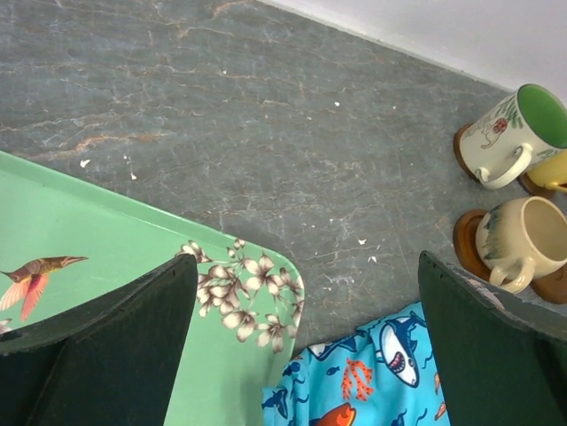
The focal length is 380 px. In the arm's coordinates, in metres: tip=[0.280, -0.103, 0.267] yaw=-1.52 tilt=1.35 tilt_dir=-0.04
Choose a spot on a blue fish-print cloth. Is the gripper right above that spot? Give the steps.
Blue fish-print cloth: at (361, 381)
Where the gripper would land: (212, 342)
Error right in the image ≈ 0.143 m
Error up in the image ≈ -0.034 m
Image right, in the arm's axes = (cos(yaw), sin(yaw)) = (cos(-1.52), sin(-1.52)) = (0.051, -0.999)
Image up, in the arm's axes = (-sin(yaw), cos(yaw)) = (0.999, 0.051)
Move = error right × image right + error up × image up = 0.143 × (0.051, -0.999) + (-0.034) × (0.999, 0.051) = (-0.027, -0.145) m
New position = tip + move = (0.280, -0.103) + (-0.027, -0.145) = (0.253, -0.248) m
Distance to move = √((-0.027)² + (-0.145)²) = 0.147 m
Lined up (within 0.02 m)? 0.147 ≥ 0.02, so no
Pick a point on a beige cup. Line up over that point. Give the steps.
Beige cup: at (524, 234)
Where the gripper would land: (212, 342)
Error right in the image ≈ 0.325 m
Error up in the image ≈ 0.118 m
Image right, in the arm's axes = (cos(yaw), sin(yaw)) = (cos(-1.52), sin(-1.52)) = (0.051, -0.999)
Image up, in the arm's axes = (-sin(yaw), cos(yaw)) = (0.999, 0.051)
Move = error right × image right + error up × image up = 0.325 × (0.051, -0.999) + 0.118 × (0.999, 0.051) = (0.134, -0.319) m
New position = tip + move = (0.280, -0.103) + (0.134, -0.319) = (0.414, -0.422) m
Distance to move = √(0.134² + (-0.319)²) = 0.346 m
Lined up before moving (within 0.02 m)? 0.346 ≥ 0.02, so no
